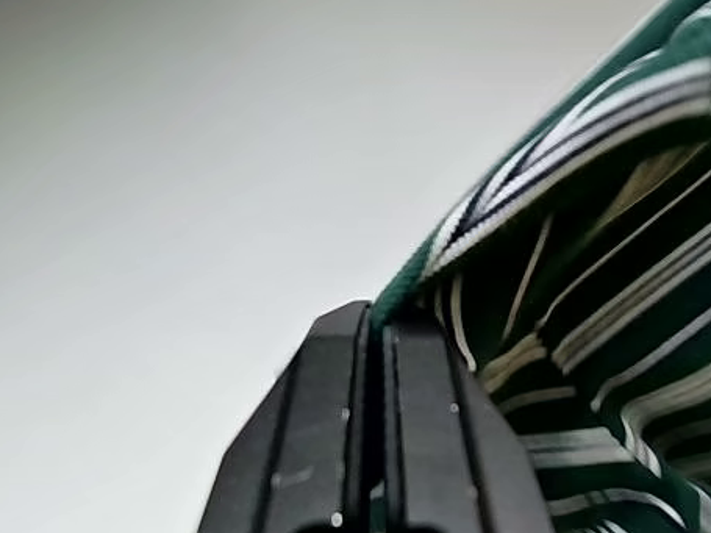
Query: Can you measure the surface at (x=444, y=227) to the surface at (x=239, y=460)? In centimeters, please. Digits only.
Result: 5.1
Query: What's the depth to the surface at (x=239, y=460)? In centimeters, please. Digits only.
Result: 6.1
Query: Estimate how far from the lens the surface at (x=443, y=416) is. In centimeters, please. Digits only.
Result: 6.4
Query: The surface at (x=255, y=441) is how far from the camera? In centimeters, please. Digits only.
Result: 6.2
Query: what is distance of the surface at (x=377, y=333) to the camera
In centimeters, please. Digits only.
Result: 7.8
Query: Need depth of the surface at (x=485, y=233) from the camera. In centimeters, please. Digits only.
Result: 8.7
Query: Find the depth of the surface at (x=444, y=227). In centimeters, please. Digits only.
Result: 8.6
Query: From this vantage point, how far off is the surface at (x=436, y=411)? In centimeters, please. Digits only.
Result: 6.5
